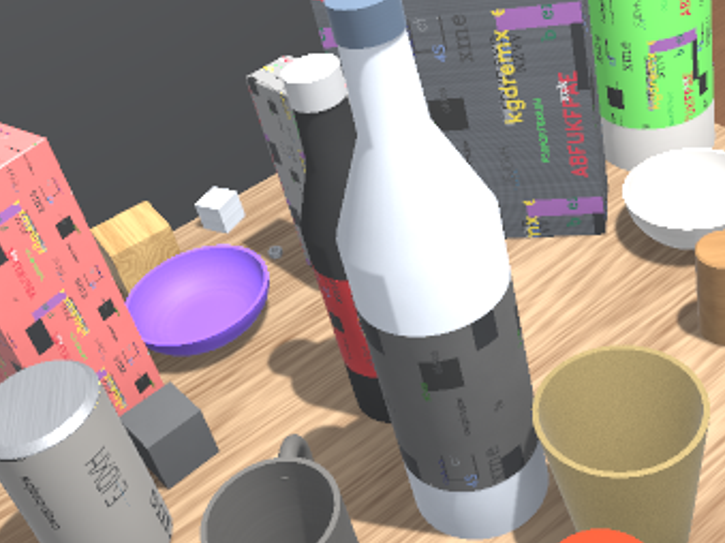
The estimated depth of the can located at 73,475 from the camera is 0.529m.
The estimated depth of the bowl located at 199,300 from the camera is 0.765m.
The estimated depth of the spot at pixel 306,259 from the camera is 0.769m.
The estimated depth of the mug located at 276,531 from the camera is 0.552m.
